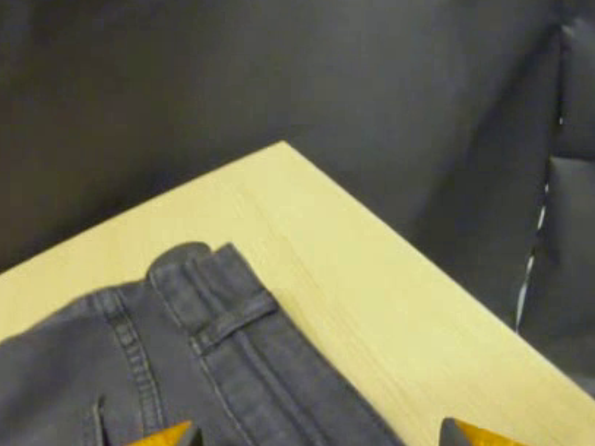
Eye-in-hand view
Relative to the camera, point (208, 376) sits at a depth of 8 inches.
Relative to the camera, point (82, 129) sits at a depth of 16 inches.
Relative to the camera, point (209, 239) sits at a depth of 13 inches.
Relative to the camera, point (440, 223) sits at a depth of 23 inches.
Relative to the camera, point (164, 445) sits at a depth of 5 inches.
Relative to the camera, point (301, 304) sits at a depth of 9 inches.
